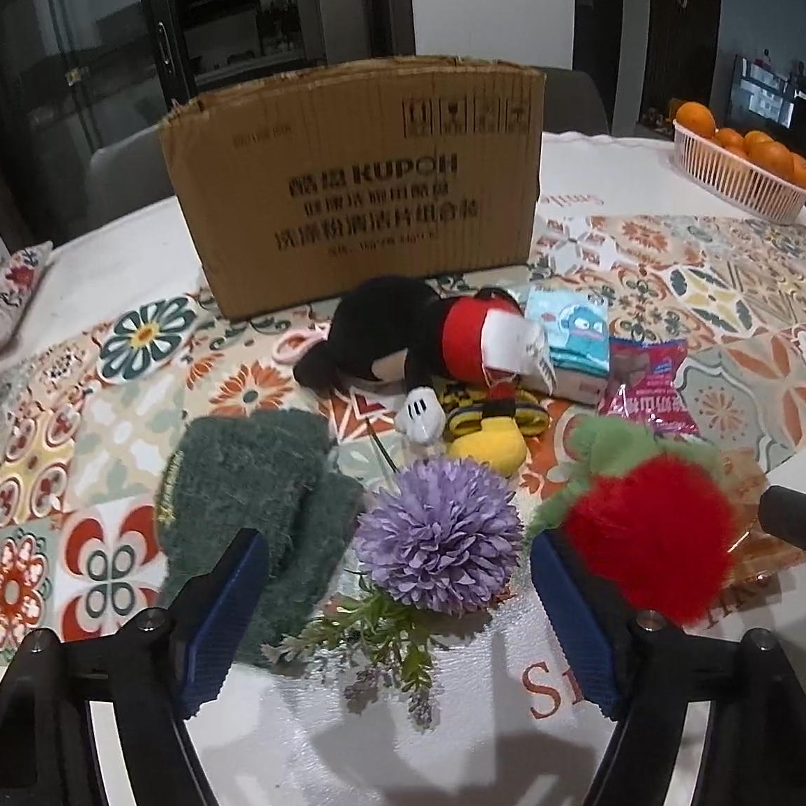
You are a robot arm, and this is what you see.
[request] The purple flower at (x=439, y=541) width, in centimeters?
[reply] 5.4 centimeters.
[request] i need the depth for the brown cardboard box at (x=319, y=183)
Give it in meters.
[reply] 0.217 meters.
